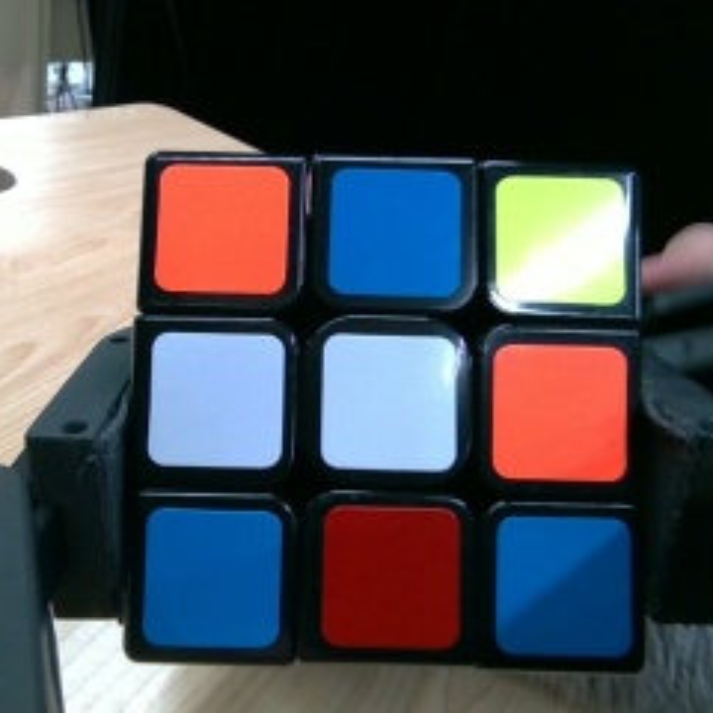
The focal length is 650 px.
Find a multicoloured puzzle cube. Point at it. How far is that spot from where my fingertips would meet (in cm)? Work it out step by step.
Where the fingertips would meet: at (352, 393), depth ≈ 11.2 cm
Multicoloured puzzle cube: at (384, 485), depth ≈ 8.1 cm
Ahead = object depth - fingertip depth = 8.1 - 11.2 = -3.1 cm
Right of the fingertips ≈ 0.1 cm
Down from the fingertips ≈ 1.0 cm
Total distance = sqrt(ahead^2 + right^2 + down^2) = sqrt((-3.1)^2 + 0.1^2 + 1.0^2) = 3.3 cm
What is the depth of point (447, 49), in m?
1.102
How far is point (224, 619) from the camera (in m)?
0.081
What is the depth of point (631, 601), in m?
0.078
